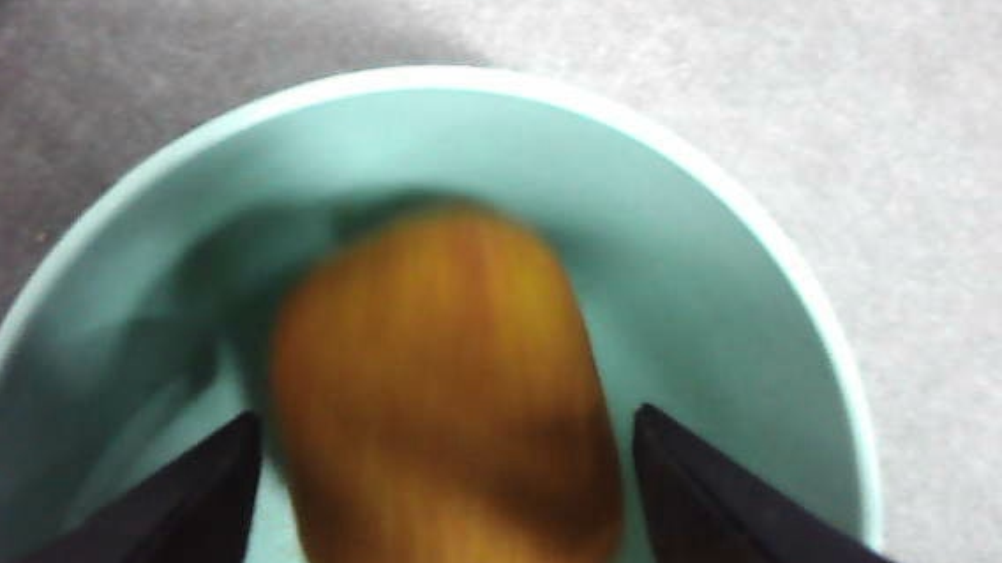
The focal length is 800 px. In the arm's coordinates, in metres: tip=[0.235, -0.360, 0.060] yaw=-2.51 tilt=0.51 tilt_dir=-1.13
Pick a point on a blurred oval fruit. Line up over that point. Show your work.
Blurred oval fruit: at (441, 424)
Going straight down, the gripper lands at: (457, 432)
Gap right in the image ≈ -0.004 m
Gap up in the image ≈ 0.003 m
Image right, in the arm's axes = (cos(yaw), sin(yaw)) = (cos(-2.51), sin(-2.51)) = (-0.807, -0.590)
Image up, in the arm's axes = (-sin(yaw), cos(yaw)) = (0.590, -0.807)
Move = gap right × image right + gap up × image up = -0.004 × (-0.807, -0.590) + 0.003 × (0.590, -0.807) = (0.005, 0.000) m
New position = tip + move = (0.235, -0.360) + (0.005, 0.000) = (0.240, -0.360) m
Length of the move = √(0.005² + 0.000²) = 0.005 m
Lined up before the move (within 0.02 m)? 0.005 < 0.02, so yes
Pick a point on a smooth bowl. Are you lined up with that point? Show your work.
Smooth bowl: at (720, 256)
Going straight down, the gripper lands at: (457, 432)
Gap right in the image ≈ 0.038 m
Gap up in the image ≈ 0.027 m
Image right, in the arm's axes = (cos(yaw), sin(yaw)) = (cos(-2.51), sin(-2.51)) = (-0.807, -0.590)
Image up, in the arm's axes = (-sin(yaw), cos(yaw)) = (0.590, -0.807)
Move = gap right × image right + gap up × image up = 0.038 × (-0.807, -0.590) + 0.027 × (0.590, -0.807) = (-0.015, -0.044) m
New position = tip + move = (0.235, -0.360) + (-0.015, -0.044) = (0.220, -0.404) m
Length of the move = √((-0.015)² + (-0.044)²) = 0.046 m
Lined up (within 0.02 m)? 0.046 ≥ 0.02, so no
